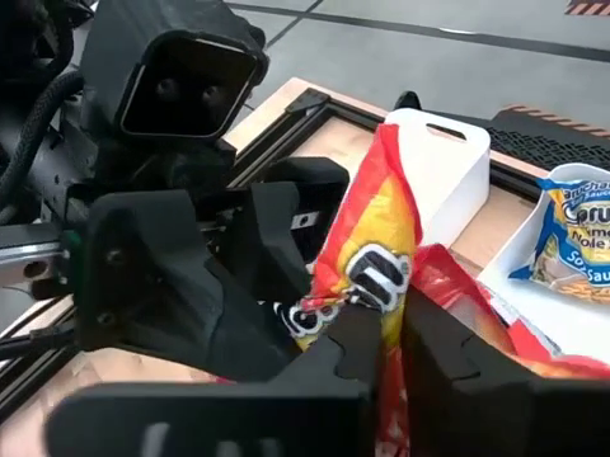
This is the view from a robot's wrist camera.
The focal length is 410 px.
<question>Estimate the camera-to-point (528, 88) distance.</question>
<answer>Approx. 1652 millimeters.</answer>
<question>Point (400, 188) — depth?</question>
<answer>Approx. 96 millimeters.</answer>
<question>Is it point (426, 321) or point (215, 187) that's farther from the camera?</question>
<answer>Point (215, 187).</answer>
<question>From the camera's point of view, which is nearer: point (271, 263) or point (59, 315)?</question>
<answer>Point (271, 263).</answer>
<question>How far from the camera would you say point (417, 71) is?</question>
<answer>Approx. 2050 millimeters.</answer>
